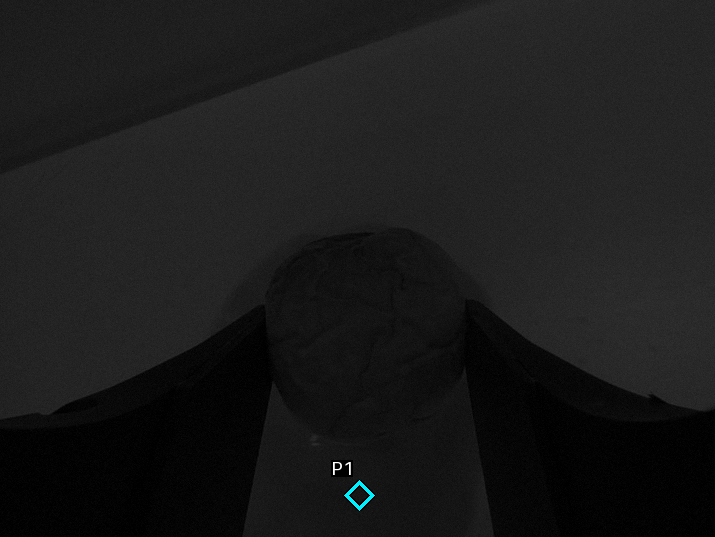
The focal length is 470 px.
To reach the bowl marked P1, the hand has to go left.
